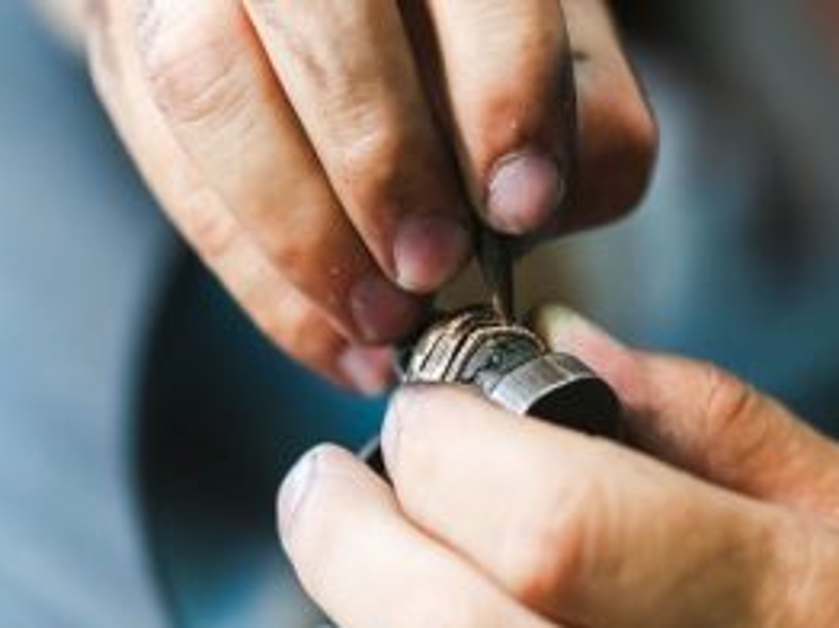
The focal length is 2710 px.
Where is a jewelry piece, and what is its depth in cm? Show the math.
Location: (513, 370)
Edge pixels: (421, 338), (619, 411)
Span in pixels = sqrt((619 - 421)^2 + (411 - 338)^2) = 211 px
Actual span: about 2.6 cm
Depth = focal length * actual span / span in pixels = 2710 * 2.6 / 211 = 33.4 cm
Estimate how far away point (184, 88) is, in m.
0.357
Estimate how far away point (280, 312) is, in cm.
40.3
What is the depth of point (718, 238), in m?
0.559
